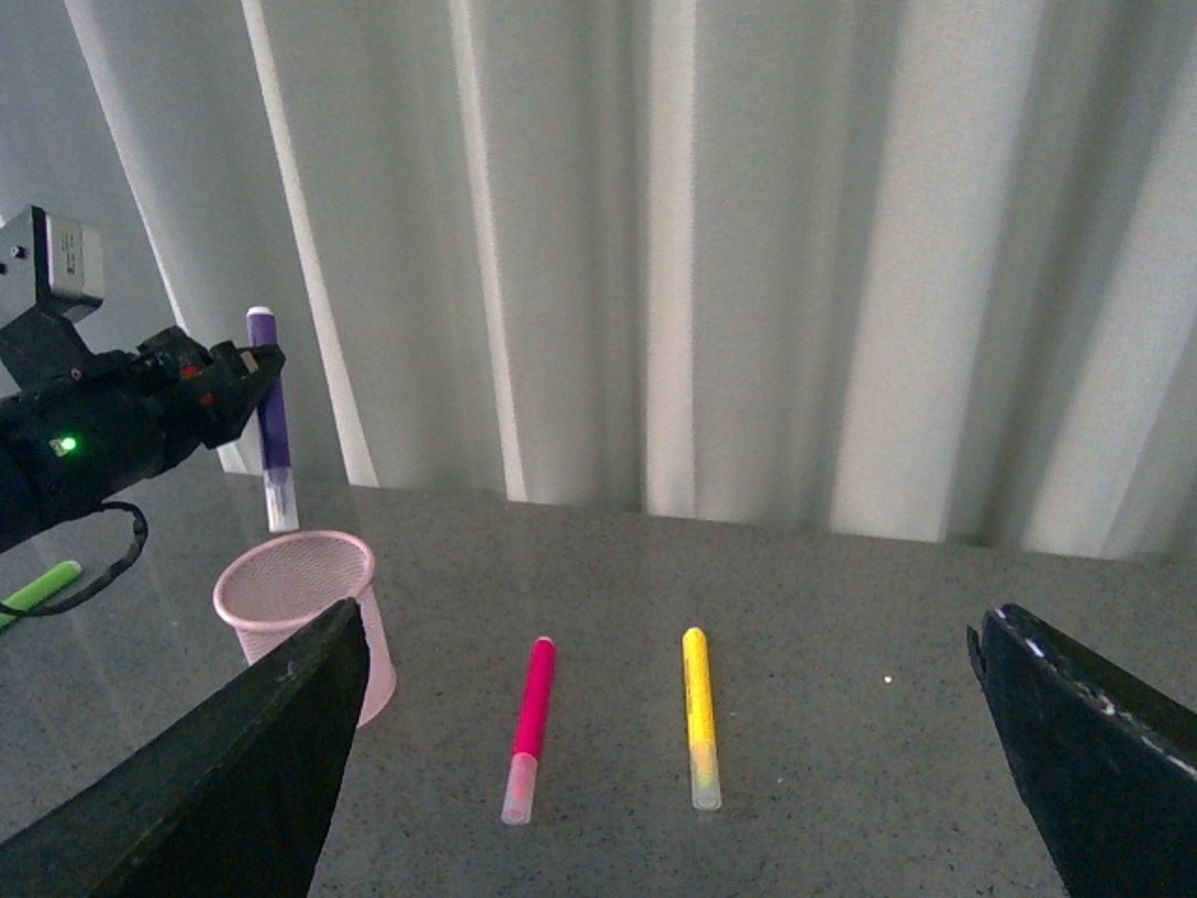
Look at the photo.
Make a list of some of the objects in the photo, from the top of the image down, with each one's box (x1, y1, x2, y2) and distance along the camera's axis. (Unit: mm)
1. pink cup: [213, 531, 397, 728], 469 mm
2. green marker: [0, 561, 82, 629], 603 mm
3. yellow marker: [683, 629, 722, 810], 411 mm
4. pink marker: [501, 636, 555, 825], 406 mm

